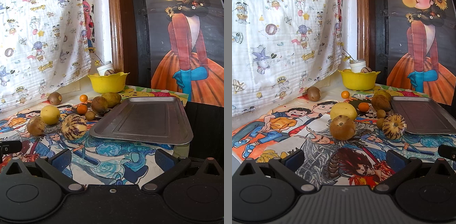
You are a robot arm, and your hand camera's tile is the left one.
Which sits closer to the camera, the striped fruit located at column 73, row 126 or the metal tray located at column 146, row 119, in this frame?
The striped fruit is closest.
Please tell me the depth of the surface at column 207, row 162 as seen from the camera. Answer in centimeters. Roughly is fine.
Somewhere near 7 cm.
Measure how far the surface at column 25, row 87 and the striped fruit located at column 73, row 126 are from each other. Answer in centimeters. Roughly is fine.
It comes to 33 cm.
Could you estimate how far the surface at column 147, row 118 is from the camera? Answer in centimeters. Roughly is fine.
Looks like 33 cm.
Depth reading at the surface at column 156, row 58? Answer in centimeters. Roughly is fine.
81 cm.
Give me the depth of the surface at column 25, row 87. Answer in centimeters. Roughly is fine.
Close to 40 cm.
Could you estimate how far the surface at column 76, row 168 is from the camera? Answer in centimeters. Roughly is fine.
Maybe 17 cm.
